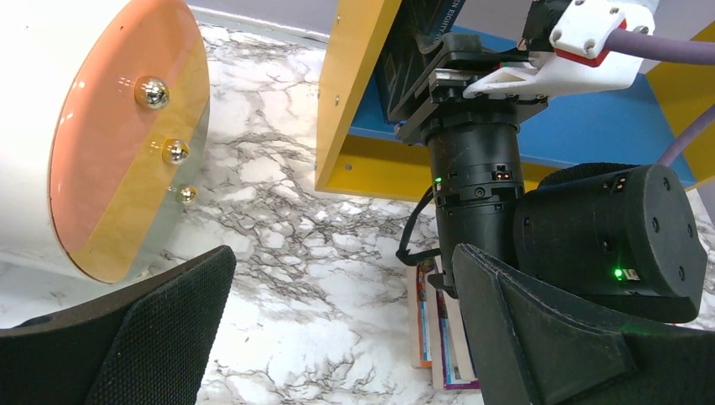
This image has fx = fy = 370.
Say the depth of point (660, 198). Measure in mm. 151 mm.
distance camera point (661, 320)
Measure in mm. 162 mm.
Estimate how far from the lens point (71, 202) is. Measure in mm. 208 mm.
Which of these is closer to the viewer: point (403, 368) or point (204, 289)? Point (204, 289).
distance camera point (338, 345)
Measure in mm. 414 mm.
